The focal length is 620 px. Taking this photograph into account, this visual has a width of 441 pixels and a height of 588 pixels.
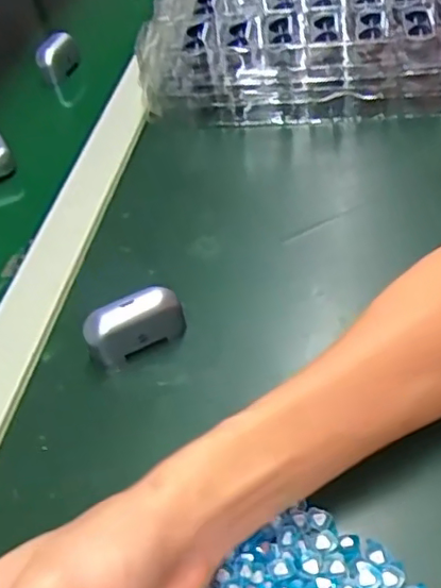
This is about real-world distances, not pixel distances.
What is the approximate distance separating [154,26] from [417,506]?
496mm

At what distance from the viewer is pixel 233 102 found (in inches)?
22.13

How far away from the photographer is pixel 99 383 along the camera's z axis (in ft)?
1.228

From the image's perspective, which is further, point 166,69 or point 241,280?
point 166,69

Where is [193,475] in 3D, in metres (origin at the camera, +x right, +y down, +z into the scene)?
(-0.011, 0.074, 0.247)

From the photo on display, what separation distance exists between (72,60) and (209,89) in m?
0.217

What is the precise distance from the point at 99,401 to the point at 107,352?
0.031 metres

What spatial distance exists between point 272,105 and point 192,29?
0.353ft

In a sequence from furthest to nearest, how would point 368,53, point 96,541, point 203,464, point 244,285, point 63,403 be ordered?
1. point 368,53
2. point 244,285
3. point 63,403
4. point 203,464
5. point 96,541

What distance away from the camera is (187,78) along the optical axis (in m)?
0.568

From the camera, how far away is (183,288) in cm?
42.7

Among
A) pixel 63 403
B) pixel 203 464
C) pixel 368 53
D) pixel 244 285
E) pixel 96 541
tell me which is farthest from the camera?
pixel 368 53

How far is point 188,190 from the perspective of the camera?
1.669 feet

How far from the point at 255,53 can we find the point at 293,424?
15.04 inches

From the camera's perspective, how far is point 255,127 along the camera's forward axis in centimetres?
56.5

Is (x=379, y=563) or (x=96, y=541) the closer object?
(x=96, y=541)

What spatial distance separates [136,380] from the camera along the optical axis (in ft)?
1.218

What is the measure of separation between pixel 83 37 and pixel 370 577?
89.3cm

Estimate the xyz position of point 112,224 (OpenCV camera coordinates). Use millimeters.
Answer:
(-80, -50, 489)

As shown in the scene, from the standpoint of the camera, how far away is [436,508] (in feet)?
0.931

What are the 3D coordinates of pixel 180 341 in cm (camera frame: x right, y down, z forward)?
(-2.5, 3.1, 39.3)

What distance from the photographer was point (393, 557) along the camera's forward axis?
26.5 cm
